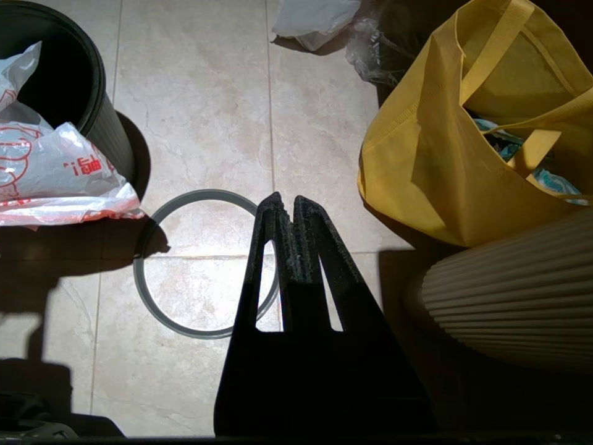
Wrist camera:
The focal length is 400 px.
Work out how far the black bin at x=68, y=75 is from the camera's viewpoint.
Answer: About 568 mm.
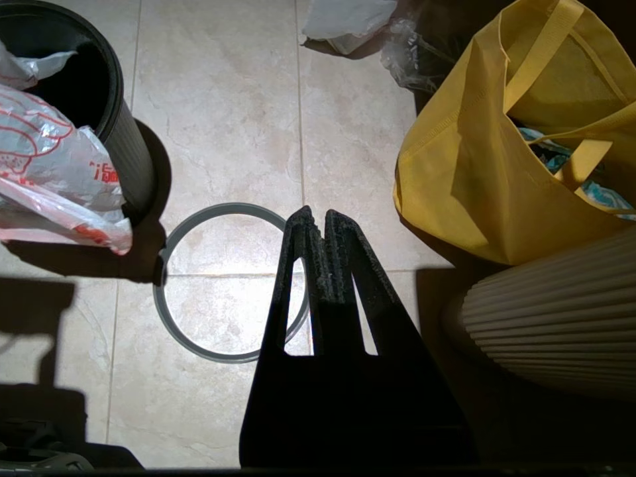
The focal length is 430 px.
Work out how far point x=322, y=103 is from the camera's viewpoint.
Answer: About 782 mm.
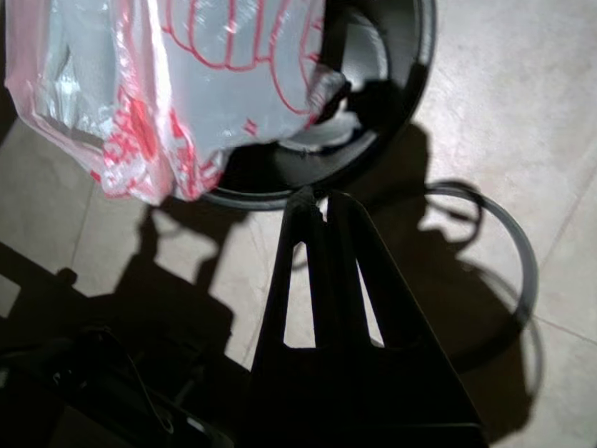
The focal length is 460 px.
Work out how far point x=76, y=426 is from the camera's viewpoint.
Answer: About 452 mm.
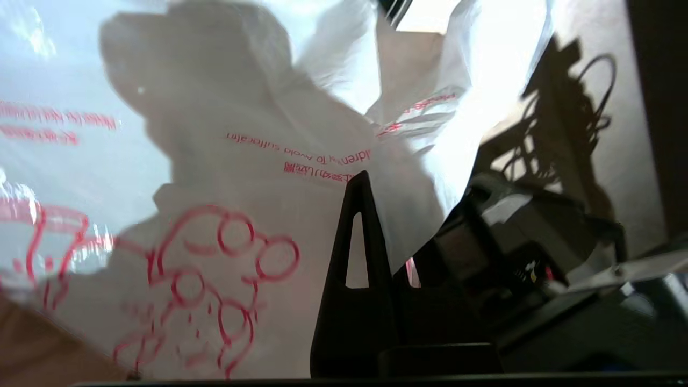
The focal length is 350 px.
Work out how far point x=686, y=99 is from the camera's viewpoint.
Answer: About 752 mm.
